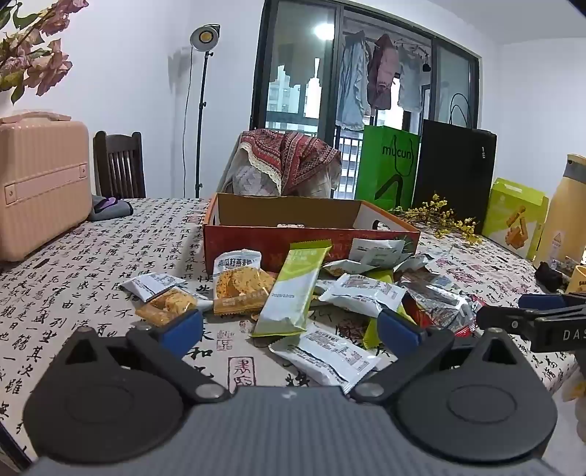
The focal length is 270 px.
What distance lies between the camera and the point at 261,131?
1.358 m

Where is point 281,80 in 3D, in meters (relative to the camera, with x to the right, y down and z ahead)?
(-0.083, -1.361, 1.996)

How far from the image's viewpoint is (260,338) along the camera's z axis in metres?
0.251

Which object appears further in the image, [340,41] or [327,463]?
[340,41]

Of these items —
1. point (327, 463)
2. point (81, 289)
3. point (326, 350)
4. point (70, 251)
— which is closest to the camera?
point (327, 463)

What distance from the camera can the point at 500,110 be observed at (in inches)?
83.80

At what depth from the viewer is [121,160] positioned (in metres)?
0.940

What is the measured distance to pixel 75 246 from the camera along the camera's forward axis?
388 mm

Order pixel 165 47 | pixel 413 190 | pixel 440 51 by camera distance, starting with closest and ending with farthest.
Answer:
pixel 413 190 → pixel 165 47 → pixel 440 51

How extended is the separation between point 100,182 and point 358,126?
2461 mm

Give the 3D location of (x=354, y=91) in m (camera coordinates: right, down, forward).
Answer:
(0.652, -1.566, 2.448)

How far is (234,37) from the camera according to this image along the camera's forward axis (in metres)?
1.582

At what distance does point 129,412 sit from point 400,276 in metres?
0.363

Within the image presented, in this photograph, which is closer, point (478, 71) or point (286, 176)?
point (286, 176)

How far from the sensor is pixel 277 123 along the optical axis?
2.170 metres

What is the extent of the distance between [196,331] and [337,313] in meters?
0.211

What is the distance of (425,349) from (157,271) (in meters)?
0.359

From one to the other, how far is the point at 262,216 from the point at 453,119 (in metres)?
2.837

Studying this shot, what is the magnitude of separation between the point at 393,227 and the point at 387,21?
2559mm

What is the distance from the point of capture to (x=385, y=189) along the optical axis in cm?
76.2

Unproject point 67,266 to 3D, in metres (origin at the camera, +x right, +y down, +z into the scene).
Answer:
(-0.345, 0.034, 0.319)

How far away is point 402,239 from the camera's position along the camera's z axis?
0.397 metres

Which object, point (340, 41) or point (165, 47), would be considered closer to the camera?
point (165, 47)
